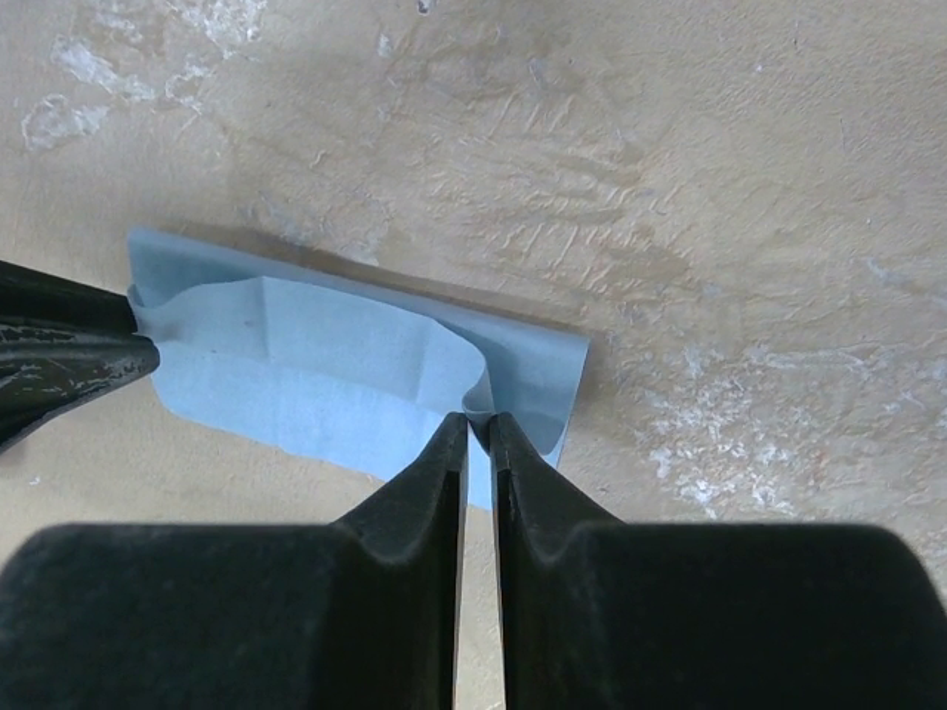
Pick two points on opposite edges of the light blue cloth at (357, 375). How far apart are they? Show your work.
Real size ≈ 12.6 cm
Edges: (138, 321), (566, 428)
Apparent size = √((566 − 138)² + (428 − 321)²) = 441 px
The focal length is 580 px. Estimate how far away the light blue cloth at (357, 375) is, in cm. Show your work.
Distance from the camera = focal length × real size ÷ apparent size = 580 × 12.6 ÷ 441 = 16.6 cm
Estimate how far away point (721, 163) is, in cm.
14.0
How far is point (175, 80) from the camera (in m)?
0.16
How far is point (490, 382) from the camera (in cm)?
16.2
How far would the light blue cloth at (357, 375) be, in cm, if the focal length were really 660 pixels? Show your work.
Distance from the camera = focal length × real size ÷ apparent size = 660 × 12.6 ÷ 441 = 18.9 cm
